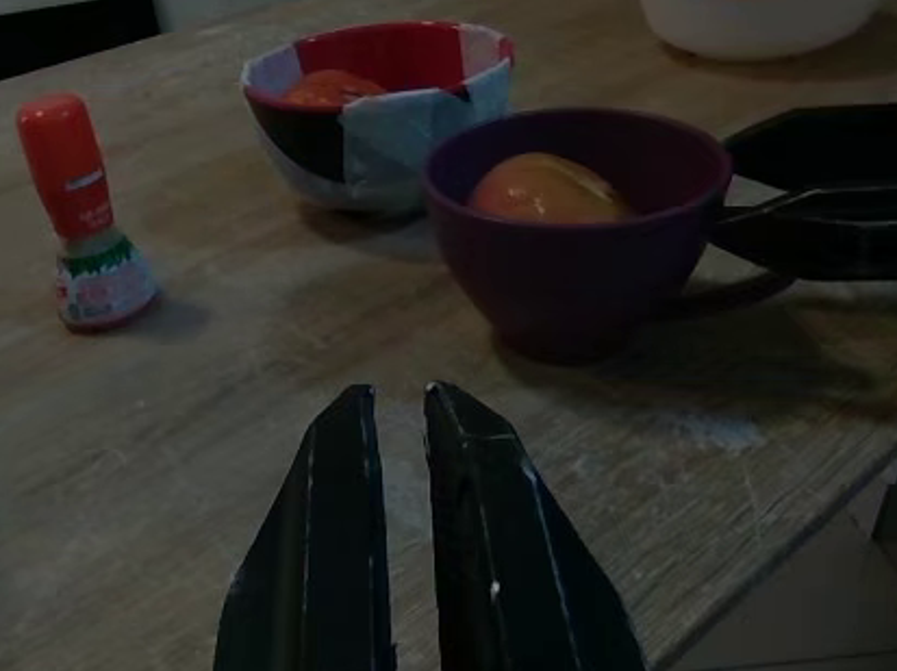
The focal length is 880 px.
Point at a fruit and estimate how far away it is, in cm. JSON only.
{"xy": [539, 190], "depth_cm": 29.7}
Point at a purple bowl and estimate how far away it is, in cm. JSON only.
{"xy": [563, 289], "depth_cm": 27.0}
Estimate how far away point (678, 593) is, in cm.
22.1
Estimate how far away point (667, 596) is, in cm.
22.1
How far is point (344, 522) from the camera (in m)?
0.08
